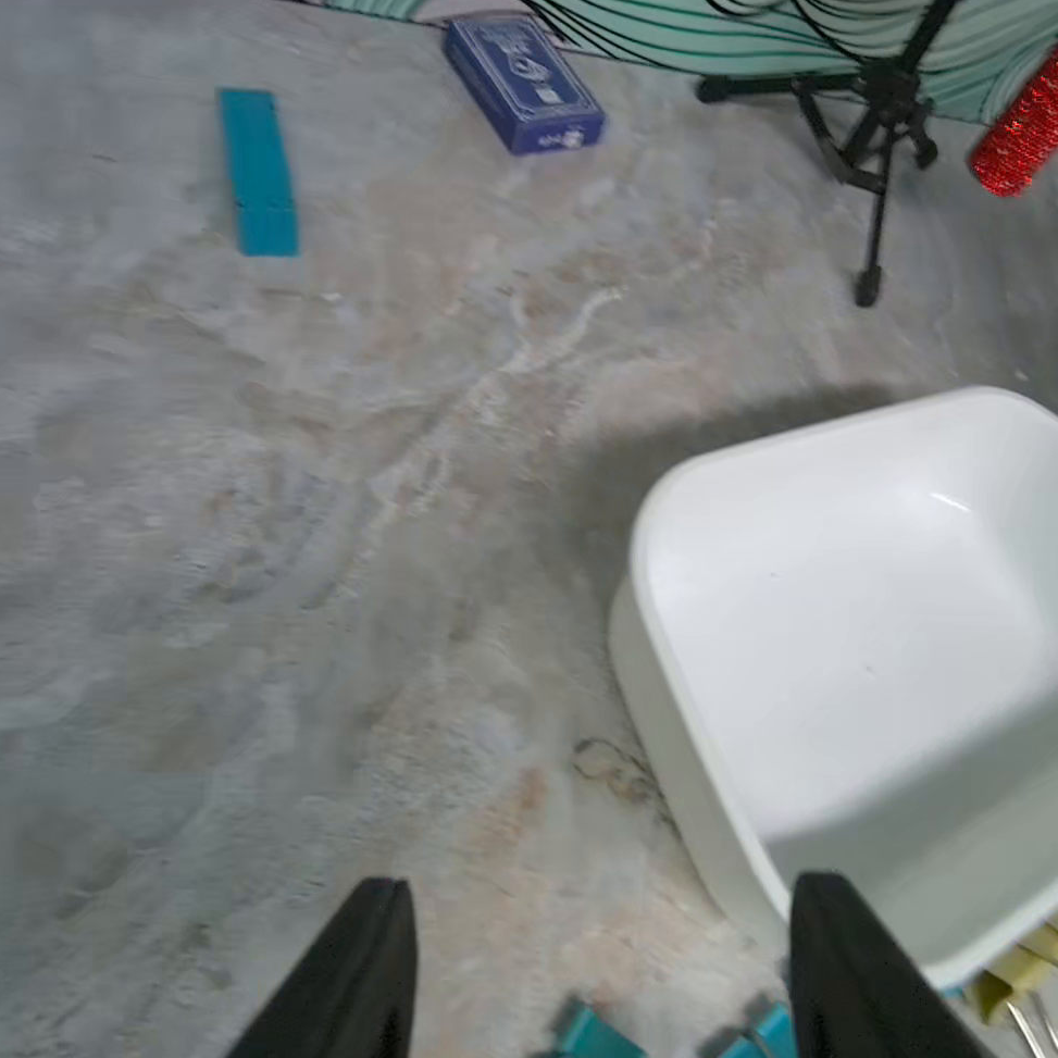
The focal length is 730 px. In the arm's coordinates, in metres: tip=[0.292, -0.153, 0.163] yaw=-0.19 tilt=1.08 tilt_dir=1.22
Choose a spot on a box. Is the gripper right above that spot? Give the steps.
Box: at (928, 622)
Spot straight below the gripper: (456, 971)
Offset right in the picture ≈ 0.201 m
Offset up in the picture ≈ 0.130 m
Picture right, in the arm's axes = (cos(yaw), sin(yaw)) = (cos(-0.19), sin(-0.19)) = (0.982, -0.189)
Picture up, in the arm's axes = (-sin(yaw), cos(yaw)) = (0.189, 0.982)
Move = offset right × picture right + offset up × picture up = 0.201 × (0.982, -0.189) + 0.130 × (0.189, 0.982) = (0.222, 0.090) m
Goal = tip + move = (0.292, -0.153) + (0.222, 0.090) = (0.514, -0.063) m
Length of the move = √(0.222² + 0.090²) = 0.240 m
Lined up (within 0.02 m)? 0.240 ≥ 0.02, so no
